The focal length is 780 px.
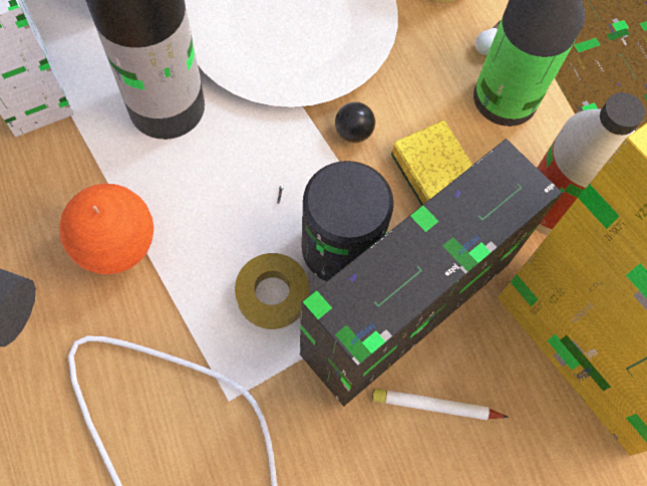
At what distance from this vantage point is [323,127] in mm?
780

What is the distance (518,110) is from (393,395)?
0.30m

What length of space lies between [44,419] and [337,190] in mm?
318

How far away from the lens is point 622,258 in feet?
1.68

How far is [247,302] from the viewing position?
688mm

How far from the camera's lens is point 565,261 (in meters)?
0.58

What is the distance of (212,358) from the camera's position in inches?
27.08

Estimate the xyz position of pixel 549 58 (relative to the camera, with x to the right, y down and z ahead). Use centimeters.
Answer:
(19.7, -16.1, 68.1)

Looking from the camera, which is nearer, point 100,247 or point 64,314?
point 100,247

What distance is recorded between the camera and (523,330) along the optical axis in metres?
0.71

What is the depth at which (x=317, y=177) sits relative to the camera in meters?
0.63

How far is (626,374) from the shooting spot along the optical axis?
59.5cm

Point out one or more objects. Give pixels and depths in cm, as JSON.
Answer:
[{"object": "box", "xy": [422, 270], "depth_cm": 55.5}, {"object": "marker", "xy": [435, 405], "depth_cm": 67.1}]

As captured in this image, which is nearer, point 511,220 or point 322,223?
point 511,220

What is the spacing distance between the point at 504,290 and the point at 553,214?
83 millimetres

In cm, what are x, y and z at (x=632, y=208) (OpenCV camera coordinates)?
(18.7, -2.1, 47.3)

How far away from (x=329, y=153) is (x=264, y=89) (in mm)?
91

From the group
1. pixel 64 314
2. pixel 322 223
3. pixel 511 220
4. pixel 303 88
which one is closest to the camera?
pixel 511 220
